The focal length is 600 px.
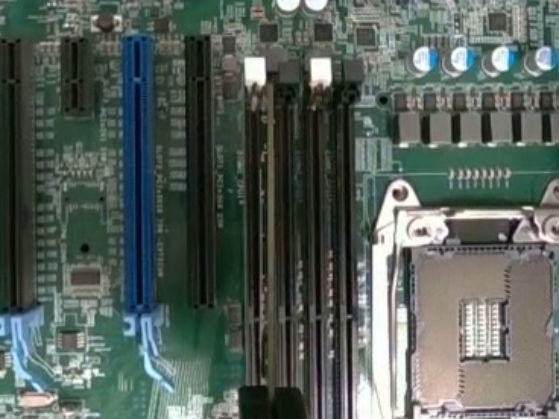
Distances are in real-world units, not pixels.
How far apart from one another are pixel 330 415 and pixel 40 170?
12.9 cm

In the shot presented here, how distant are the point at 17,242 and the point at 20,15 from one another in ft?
0.255

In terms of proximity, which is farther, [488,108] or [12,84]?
[488,108]

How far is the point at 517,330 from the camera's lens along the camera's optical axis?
0.214m

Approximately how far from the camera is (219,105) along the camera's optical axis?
0.203 m

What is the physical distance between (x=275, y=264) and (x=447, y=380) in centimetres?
7.1

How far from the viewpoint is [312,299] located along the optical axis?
0.205 meters

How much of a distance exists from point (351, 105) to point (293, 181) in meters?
0.032

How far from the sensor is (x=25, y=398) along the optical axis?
196 mm

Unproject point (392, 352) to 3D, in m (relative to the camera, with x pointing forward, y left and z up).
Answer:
(0.210, -0.038, -0.049)

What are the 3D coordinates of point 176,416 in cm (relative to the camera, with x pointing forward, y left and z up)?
(20.4, 3.5, -7.1)

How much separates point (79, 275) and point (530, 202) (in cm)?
15.8

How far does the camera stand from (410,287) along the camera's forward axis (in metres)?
0.209

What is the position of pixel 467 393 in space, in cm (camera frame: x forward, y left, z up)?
(21.3, -6.4, -6.3)

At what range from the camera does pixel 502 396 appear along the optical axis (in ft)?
0.702

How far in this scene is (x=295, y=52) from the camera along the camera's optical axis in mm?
206

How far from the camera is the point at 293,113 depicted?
0.661 feet

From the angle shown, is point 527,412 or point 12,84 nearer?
point 12,84

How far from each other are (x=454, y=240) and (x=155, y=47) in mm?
122

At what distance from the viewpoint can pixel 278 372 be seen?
20.3 cm
